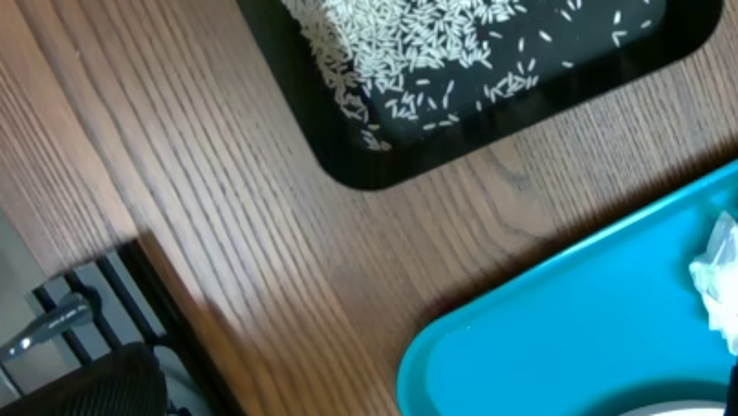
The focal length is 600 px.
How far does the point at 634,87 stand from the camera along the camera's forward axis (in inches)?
10.87

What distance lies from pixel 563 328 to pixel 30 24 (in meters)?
0.317

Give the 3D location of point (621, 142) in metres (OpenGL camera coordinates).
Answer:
(0.127, 0.033, -0.284)

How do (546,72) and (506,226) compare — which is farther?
(506,226)

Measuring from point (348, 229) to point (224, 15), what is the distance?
125mm

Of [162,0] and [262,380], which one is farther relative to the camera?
[262,380]

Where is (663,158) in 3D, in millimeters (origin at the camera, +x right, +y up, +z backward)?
(149, 25, -283)

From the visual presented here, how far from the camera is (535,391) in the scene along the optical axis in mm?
329

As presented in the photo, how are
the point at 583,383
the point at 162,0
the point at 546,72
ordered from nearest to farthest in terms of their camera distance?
the point at 546,72 < the point at 162,0 < the point at 583,383

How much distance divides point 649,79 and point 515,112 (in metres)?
0.068

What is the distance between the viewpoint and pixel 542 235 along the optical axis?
30.6 centimetres

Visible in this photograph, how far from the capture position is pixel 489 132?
0.279 metres

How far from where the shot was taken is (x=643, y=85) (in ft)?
0.902

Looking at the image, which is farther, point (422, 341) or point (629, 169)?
point (422, 341)

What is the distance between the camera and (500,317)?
31.9cm

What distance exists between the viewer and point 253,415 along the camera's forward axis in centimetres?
36.6

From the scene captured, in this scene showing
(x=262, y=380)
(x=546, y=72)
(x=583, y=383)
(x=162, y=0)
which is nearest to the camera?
(x=546, y=72)

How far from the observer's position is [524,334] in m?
0.320

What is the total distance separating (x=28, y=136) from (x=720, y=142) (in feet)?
1.175

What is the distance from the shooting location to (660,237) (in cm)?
29.2

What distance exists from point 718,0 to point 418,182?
0.531 ft

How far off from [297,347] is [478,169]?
0.473 feet

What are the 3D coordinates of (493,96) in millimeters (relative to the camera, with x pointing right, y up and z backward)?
(61, 55, -285)
